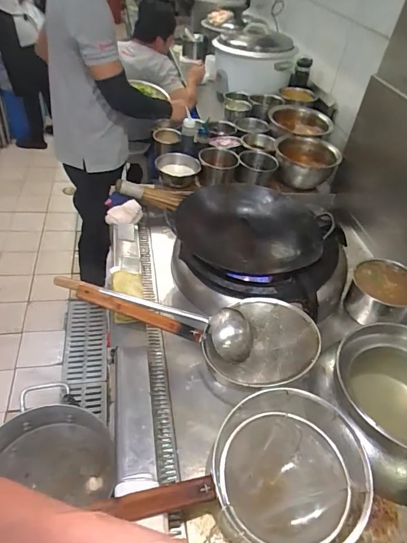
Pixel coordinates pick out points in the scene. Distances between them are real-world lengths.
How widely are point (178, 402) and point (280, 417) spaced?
0.241 meters

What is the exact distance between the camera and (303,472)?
772 millimetres

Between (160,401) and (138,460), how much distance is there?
0.599 feet

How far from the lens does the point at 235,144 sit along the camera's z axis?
1534 millimetres

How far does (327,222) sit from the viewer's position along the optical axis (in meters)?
1.160

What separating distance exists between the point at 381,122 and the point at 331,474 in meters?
1.197

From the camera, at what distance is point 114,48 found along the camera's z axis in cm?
117.9

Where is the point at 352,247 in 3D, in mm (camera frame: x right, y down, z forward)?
(527, -86, 1380)

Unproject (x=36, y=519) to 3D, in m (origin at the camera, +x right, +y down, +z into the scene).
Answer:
(-0.163, 0.241, 0.378)

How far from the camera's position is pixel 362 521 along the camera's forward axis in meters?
0.685

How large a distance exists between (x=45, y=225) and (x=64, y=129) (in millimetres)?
1089

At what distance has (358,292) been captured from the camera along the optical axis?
113.1 centimetres

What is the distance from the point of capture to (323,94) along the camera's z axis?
1.925 m

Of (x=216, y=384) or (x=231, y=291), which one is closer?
(x=216, y=384)

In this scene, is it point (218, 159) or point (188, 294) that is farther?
point (218, 159)

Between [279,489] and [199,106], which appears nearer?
[279,489]

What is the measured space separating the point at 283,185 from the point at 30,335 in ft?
4.345

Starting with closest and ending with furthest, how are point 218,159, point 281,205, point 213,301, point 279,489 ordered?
point 279,489
point 213,301
point 281,205
point 218,159

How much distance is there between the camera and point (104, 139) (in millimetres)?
1429

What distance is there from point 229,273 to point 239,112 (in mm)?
950

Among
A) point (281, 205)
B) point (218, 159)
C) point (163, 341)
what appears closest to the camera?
point (163, 341)

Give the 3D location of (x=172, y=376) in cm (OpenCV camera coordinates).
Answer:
(-7.7, 26.1, 96.8)

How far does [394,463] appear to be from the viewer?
789 mm
